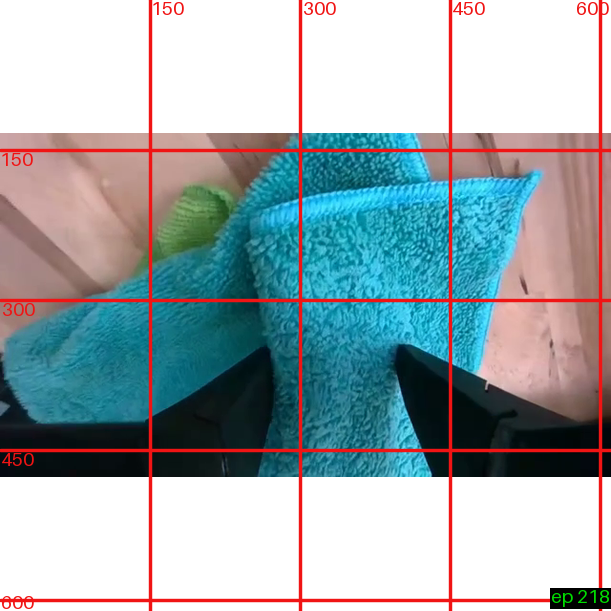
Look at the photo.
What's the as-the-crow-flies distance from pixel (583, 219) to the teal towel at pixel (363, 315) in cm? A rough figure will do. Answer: 9
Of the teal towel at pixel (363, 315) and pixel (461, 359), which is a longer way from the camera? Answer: pixel (461, 359)
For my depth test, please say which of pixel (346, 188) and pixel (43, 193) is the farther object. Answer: pixel (43, 193)
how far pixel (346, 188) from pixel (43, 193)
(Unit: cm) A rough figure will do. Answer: 12
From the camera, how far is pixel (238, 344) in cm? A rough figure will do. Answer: 12
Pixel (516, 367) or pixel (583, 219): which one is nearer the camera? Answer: pixel (583, 219)
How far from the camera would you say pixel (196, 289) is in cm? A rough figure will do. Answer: 11
